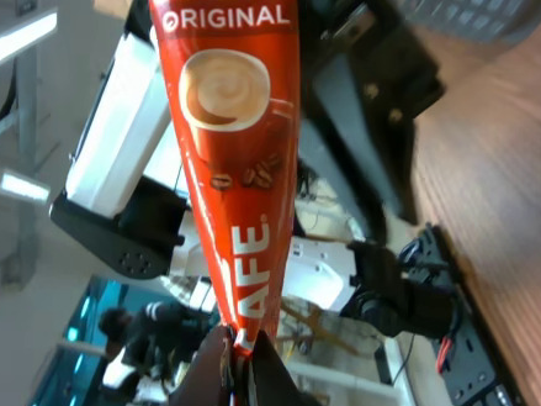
depth to the red coffee sachet @ (229, 117) (centimeters):
7
estimated depth of point (178, 11) (centimeters):
7
camera range to point (321, 82) (centimeters):
19
more distant: point (248, 325) or point (438, 11):
point (438, 11)
point (148, 69) depth estimate (centimeters):
27
point (46, 383) behind point (371, 170) (depth) (centimeters):
457
